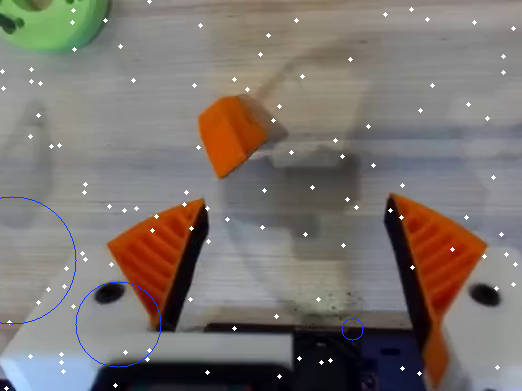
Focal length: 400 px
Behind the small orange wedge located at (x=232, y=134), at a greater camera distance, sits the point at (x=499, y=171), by 6 cm.
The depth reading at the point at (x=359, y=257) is 31 cm.
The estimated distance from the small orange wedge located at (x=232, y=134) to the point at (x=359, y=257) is 16 cm.
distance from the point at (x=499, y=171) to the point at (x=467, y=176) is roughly 2 cm
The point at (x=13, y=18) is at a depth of 28 cm.
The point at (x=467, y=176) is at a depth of 28 cm.
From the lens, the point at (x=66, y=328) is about 11 cm away.
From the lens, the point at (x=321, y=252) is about 31 cm away.
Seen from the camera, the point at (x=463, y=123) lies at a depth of 27 cm.
